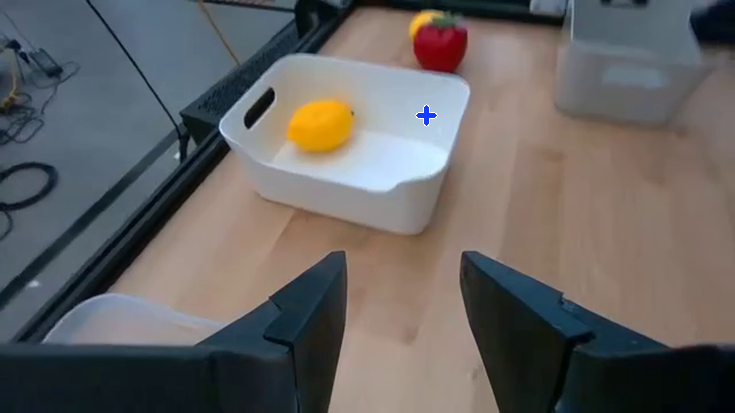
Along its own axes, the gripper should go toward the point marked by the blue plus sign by 4.5 cm right and 1.7 cm up.
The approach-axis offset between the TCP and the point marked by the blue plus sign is 28.9 cm.
